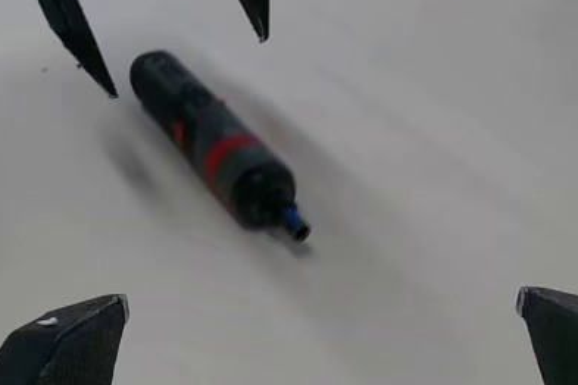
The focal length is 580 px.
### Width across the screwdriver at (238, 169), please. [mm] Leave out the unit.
35

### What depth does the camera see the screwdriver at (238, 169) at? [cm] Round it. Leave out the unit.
27

